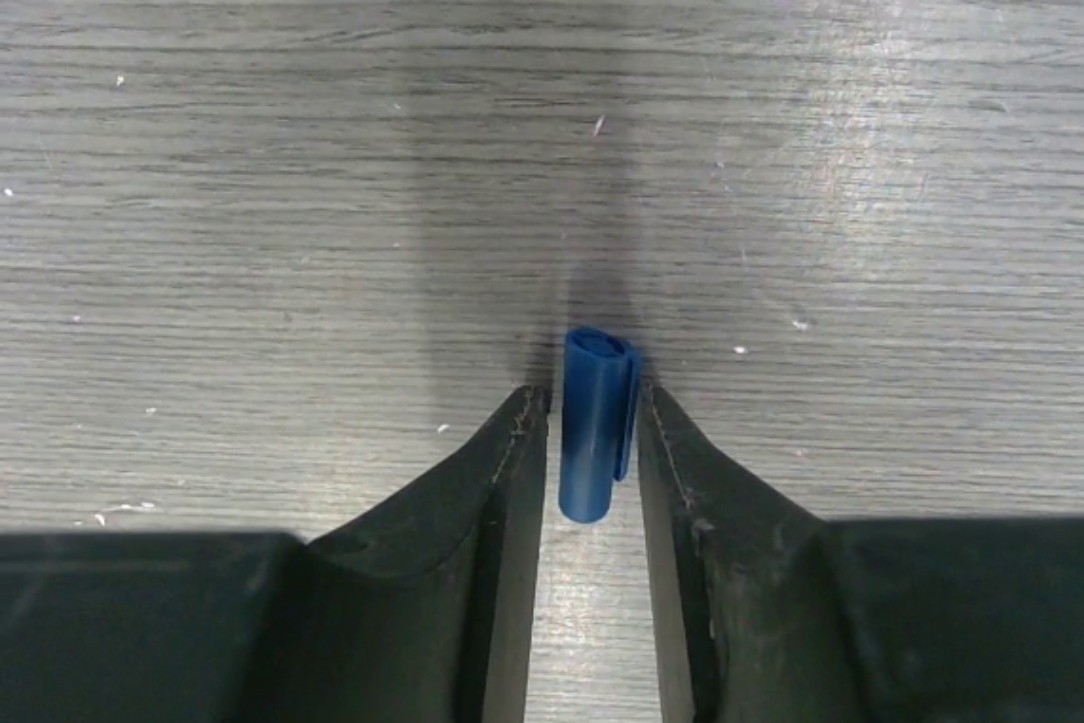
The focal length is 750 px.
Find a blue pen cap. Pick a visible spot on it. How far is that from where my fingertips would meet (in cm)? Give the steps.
Where the fingertips would meet: at (586, 398), depth ≈ 14.9 cm
Blue pen cap: at (600, 361), depth ≈ 13.7 cm
Ahead = object depth - fingertip depth = 13.7 - 14.9 = -1.2 cm
Right of the fingertips ≈ 0.3 cm
Down from the fingertips ≈ -0.8 cm
Distance = √(ahead² + right² + down²) = √((-1.2)² + 0.3² + (-0.8)²) = 1.5 cm
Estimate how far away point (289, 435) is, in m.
0.16
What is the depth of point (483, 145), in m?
0.13
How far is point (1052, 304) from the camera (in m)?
0.14
